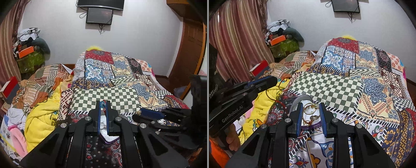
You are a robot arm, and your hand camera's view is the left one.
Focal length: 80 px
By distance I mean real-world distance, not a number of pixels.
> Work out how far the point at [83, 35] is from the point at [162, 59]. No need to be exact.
1853 mm
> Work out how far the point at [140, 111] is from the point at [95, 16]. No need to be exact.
1309 mm
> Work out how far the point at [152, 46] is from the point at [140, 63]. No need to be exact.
1041 mm
